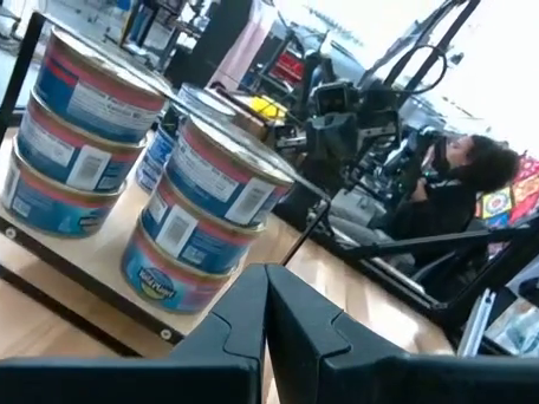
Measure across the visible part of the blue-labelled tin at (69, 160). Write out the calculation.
True size ≈ 3.6 cm
Endpoints: (60, 181), (83, 130)
Size in the image = √((83 − 60)² + (181 − 130)²) = 56 px
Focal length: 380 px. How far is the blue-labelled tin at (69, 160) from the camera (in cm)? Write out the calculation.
Distance = focal length × true size / size in the image = 380 × 3.6 / 56 = 24.4 cm
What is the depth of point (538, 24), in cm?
399.7
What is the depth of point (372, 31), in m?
4.281
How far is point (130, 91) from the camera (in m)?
0.225
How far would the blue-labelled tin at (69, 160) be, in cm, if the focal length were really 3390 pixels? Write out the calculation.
Distance = focal length × true size / size in the image = 3390 × 3.6 / 56 = 217.9 cm
